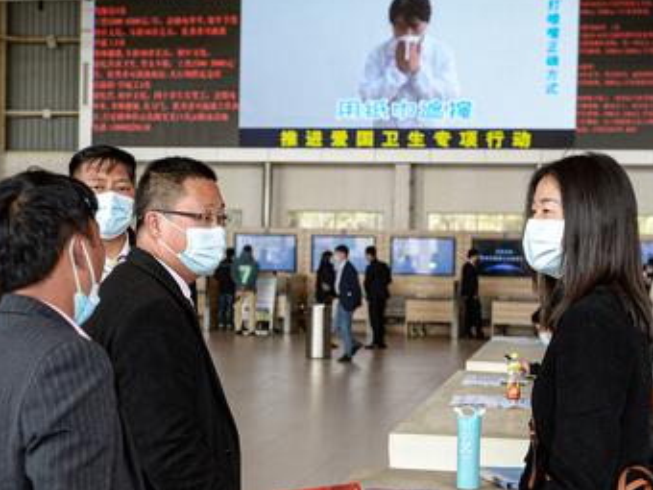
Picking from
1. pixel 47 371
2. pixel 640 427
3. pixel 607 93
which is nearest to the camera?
pixel 47 371

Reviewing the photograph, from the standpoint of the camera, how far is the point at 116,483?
5.49ft

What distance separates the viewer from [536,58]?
1777 cm

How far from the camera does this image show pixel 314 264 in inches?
757

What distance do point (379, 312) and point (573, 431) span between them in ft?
47.7

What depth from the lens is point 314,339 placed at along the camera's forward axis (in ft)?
47.1

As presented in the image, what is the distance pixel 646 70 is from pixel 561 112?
1343 mm

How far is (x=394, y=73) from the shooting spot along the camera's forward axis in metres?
18.2

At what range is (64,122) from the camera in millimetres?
20247

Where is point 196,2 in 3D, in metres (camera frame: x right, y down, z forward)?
(-2.06, -3.82, 18.62)

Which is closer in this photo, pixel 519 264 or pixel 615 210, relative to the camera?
pixel 615 210

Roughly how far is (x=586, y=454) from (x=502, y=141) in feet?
53.7

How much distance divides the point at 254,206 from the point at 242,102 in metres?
2.09

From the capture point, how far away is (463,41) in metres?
18.0

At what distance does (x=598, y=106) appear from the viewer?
1757cm

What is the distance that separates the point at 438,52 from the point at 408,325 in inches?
177

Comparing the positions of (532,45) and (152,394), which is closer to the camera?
(152,394)

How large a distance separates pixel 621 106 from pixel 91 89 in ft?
27.4

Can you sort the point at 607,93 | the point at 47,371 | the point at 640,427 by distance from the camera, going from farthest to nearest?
the point at 607,93 → the point at 640,427 → the point at 47,371

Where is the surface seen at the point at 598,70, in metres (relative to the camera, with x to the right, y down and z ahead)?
(4.02, -2.58, 17.58)

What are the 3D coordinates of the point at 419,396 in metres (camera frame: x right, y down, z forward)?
(0.85, 1.39, 10.61)

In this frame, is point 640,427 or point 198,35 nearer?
point 640,427

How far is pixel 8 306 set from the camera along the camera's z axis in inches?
64.9
